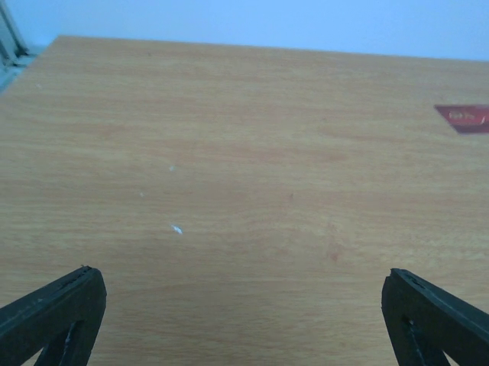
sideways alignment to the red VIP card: 24.8 cm right
